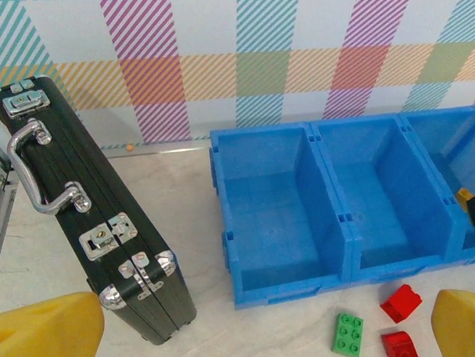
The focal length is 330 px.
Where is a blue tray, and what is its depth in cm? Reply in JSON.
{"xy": [334, 204], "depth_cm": 43.0}
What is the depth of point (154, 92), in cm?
54.0
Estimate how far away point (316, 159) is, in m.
0.47
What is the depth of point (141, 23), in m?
0.44
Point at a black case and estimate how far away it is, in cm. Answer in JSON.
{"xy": [129, 265], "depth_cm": 26.0}
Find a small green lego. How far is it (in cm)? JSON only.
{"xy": [347, 336], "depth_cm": 42.7}
